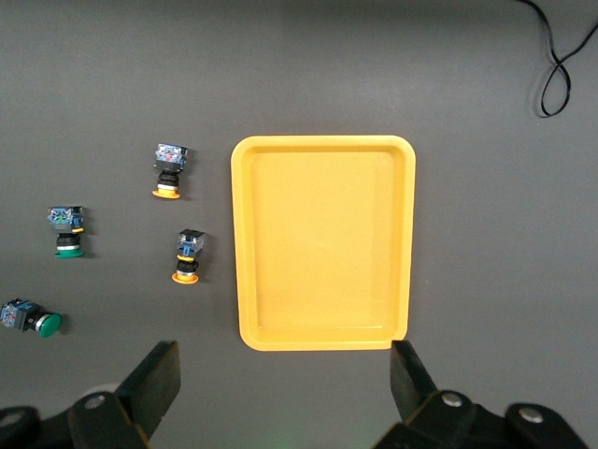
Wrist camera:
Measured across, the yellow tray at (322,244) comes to 26.8 centimetres.
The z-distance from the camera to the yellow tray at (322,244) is 56.9 centimetres.
